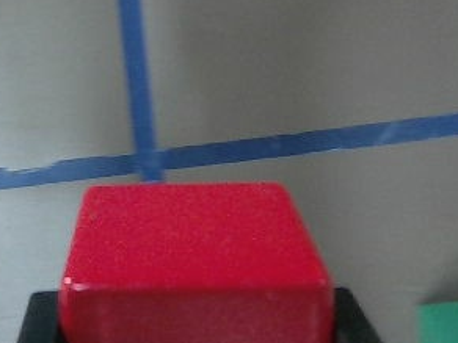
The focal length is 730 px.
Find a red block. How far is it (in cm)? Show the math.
Pixel: (198, 288)
Edges: (60, 312), (331, 312)
Apparent size = 331 - 60 = 271 px
Real size ≈ 4.9 cm
Distance from the camera = focal length * real size / apparent size = 730 * 4.9 / 271 = 13.2 cm
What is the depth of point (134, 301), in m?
0.132
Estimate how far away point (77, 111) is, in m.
0.307
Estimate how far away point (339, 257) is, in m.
0.313
